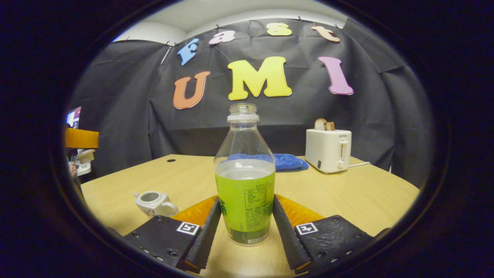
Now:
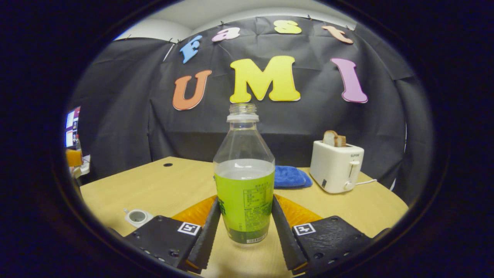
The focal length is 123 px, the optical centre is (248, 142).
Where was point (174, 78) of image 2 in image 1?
[173, 80]
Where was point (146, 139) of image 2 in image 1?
[147, 139]
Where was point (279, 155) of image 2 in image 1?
[275, 144]
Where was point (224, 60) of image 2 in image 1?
[221, 62]
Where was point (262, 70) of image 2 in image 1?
[257, 70]
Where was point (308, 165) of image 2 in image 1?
[304, 152]
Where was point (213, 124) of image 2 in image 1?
[214, 120]
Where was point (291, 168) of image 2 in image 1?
[288, 155]
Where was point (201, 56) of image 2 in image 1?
[199, 58]
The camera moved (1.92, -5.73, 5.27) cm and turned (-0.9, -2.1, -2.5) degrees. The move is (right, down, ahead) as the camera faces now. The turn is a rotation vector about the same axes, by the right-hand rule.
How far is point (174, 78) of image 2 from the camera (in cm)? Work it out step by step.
Same point in image 1: (173, 80)
Lens distortion: too large to triangulate
Depth ≈ 76.0 cm
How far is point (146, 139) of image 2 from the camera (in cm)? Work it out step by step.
Same point in image 1: (147, 139)
Lens distortion: too large to triangulate
Depth ≈ 81.2 cm
